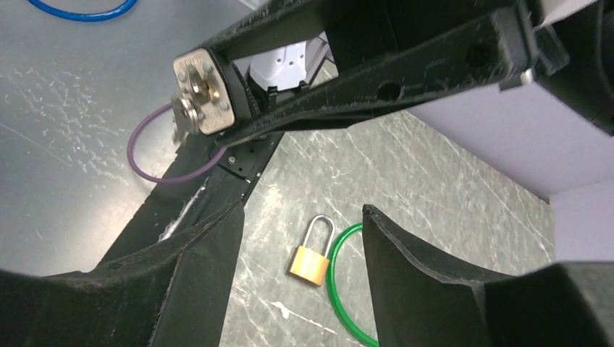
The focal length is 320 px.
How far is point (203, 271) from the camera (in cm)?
9.7
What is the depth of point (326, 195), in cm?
56.6
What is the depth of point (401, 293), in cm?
8.0
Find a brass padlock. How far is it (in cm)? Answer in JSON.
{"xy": [310, 263], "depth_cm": 48.7}
